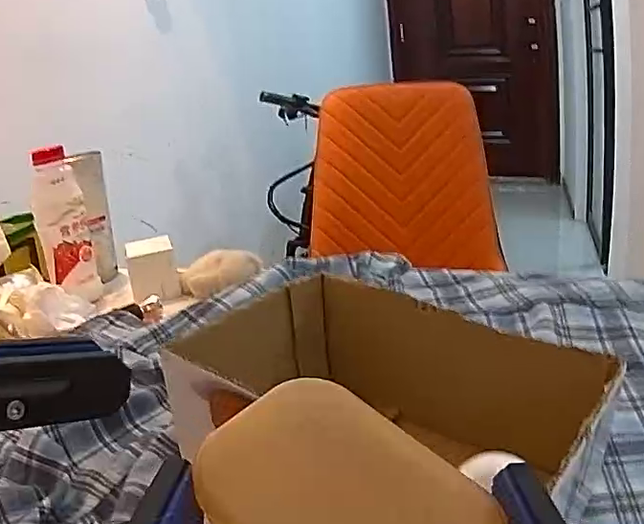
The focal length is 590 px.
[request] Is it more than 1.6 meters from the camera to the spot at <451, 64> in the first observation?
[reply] yes
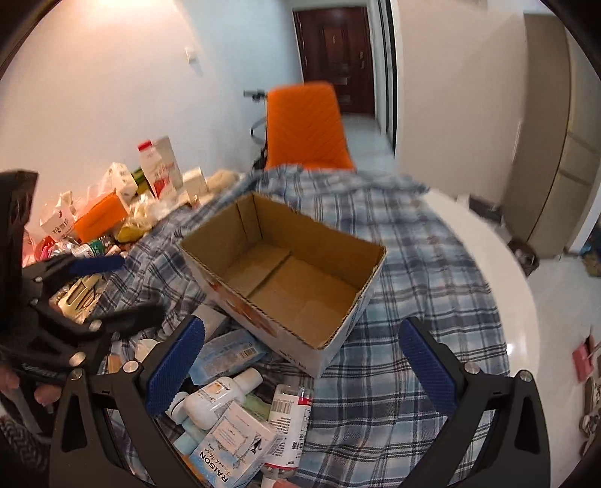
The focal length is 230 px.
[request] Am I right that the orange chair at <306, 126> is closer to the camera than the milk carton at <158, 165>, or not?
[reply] no
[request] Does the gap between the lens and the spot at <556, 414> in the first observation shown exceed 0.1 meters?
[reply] yes
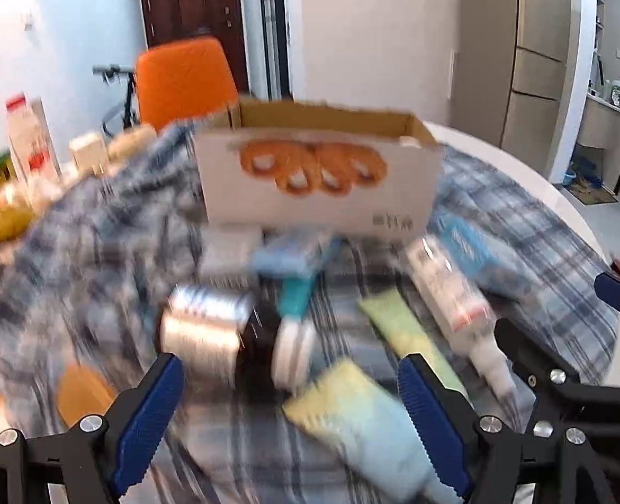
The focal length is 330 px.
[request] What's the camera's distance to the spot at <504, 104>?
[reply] 1.39 meters
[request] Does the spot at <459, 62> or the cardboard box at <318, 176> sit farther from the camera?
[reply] the spot at <459, 62>
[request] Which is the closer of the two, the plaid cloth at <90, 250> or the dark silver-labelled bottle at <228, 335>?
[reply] the dark silver-labelled bottle
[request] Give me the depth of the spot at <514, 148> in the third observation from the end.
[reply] 4.09 meters
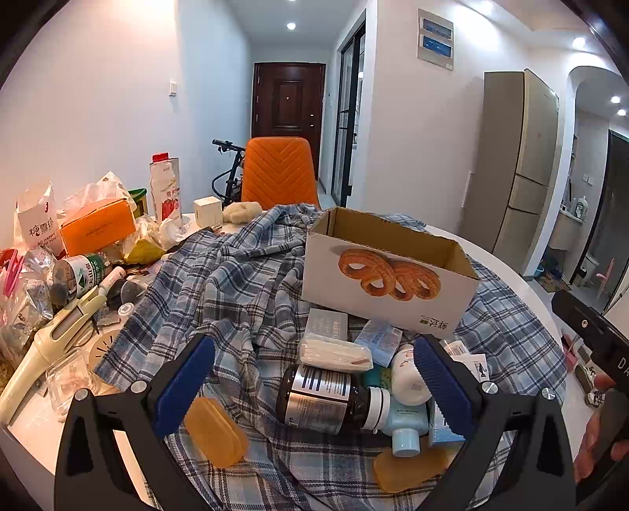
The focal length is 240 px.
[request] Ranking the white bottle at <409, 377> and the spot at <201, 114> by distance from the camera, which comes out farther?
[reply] the spot at <201, 114>
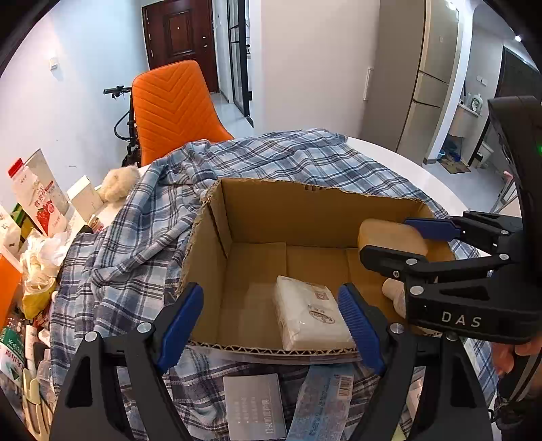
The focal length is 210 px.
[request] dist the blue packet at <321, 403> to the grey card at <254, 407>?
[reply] 0.05 meters
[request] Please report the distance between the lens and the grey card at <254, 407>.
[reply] 0.12 meters
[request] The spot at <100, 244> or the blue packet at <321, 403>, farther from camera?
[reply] the spot at <100, 244>
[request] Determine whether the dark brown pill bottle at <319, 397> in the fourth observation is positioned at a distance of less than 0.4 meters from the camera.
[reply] yes
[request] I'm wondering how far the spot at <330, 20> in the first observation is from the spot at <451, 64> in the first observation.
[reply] 1.48 meters
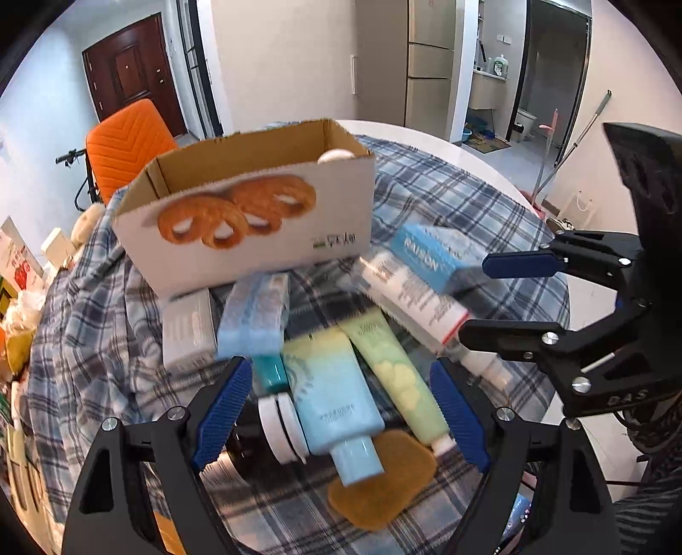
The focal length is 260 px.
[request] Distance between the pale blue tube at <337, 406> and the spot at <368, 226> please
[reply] 0.14 meters
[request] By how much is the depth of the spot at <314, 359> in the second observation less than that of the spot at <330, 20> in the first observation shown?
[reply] 2.70 meters
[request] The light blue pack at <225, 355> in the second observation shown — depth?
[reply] 0.22 meters
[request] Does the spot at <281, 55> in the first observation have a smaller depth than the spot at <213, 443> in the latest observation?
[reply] no
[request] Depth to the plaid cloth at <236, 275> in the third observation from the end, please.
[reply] 0.35 meters
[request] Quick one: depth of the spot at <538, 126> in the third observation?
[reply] 1.46 meters
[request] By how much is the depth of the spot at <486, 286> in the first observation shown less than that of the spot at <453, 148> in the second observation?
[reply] 0.64 meters
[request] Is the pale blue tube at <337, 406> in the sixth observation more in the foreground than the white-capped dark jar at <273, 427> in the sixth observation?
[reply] no
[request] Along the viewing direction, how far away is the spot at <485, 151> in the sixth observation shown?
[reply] 2.04 meters
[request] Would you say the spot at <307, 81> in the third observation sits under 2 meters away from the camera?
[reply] yes
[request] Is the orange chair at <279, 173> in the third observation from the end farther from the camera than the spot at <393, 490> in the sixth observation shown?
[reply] yes
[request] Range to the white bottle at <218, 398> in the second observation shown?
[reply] 0.17 meters
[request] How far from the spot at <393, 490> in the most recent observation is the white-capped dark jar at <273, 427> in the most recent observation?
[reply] 0.08 meters
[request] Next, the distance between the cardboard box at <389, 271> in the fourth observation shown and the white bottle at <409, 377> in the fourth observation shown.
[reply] 0.12 meters
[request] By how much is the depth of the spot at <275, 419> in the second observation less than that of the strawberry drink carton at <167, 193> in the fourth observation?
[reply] 0.29 meters
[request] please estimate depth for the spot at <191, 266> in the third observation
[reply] 0.26 meters
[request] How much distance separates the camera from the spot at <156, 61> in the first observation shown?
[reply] 1.53 meters
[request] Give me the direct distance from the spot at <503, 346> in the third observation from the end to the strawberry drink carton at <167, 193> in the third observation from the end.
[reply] 0.69 meters
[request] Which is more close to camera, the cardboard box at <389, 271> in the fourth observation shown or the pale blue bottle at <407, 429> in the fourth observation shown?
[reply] the pale blue bottle
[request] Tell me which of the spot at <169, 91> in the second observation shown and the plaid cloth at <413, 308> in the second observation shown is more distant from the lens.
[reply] the spot at <169, 91> in the second observation shown
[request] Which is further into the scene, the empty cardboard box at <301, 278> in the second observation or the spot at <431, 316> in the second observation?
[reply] the empty cardboard box at <301, 278> in the second observation
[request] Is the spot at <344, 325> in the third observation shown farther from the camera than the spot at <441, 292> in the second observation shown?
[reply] no
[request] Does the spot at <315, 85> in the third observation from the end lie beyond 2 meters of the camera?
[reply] yes
